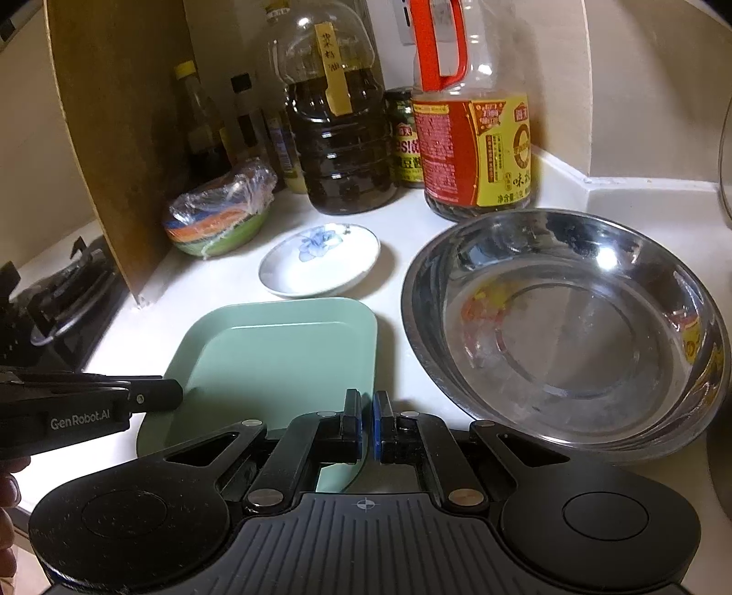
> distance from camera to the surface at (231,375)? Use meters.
approximately 0.192 m
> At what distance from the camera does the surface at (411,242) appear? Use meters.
approximately 0.308 m
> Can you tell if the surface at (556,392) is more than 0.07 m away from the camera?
yes
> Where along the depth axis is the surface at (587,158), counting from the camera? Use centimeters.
approximately 22.2 cm
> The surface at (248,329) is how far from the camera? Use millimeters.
approximately 218 mm
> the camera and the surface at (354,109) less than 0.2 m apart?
no
